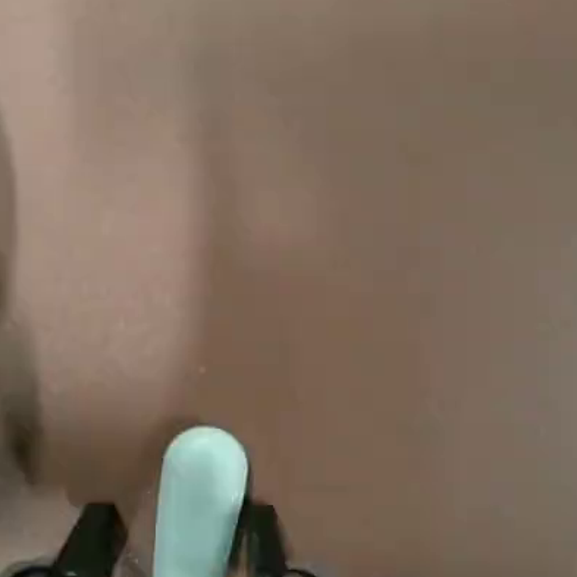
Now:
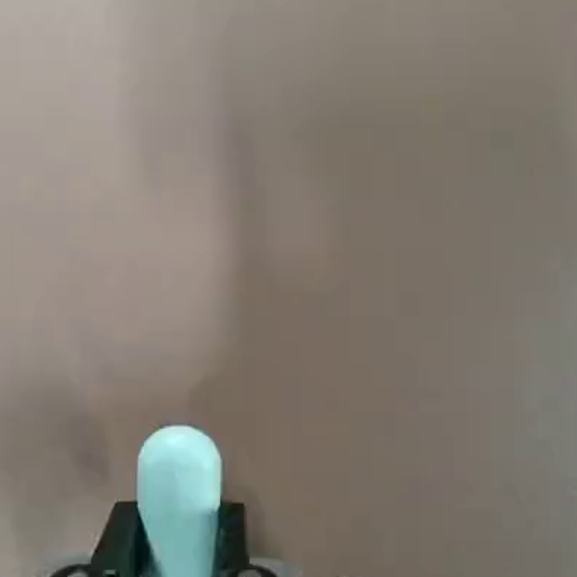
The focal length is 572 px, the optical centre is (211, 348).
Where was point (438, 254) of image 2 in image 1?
out of view
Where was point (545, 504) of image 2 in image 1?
out of view
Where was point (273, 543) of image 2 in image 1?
[431, 497]
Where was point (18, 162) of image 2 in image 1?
out of view
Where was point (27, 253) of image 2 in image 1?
[125, 88]
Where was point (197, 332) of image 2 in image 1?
[354, 210]
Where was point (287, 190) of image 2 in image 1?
[496, 9]
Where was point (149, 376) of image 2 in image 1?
[284, 268]
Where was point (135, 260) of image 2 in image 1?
[276, 104]
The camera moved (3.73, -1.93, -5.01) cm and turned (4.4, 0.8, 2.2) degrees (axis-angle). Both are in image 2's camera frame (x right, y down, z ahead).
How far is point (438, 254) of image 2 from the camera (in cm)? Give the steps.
Same point in image 1: out of view, so can't triangulate
Depth by eye ≈ 19.3 cm
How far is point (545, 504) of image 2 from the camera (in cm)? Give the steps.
Same point in image 1: out of view, so can't triangulate
Depth by eye ≈ 20.0 cm
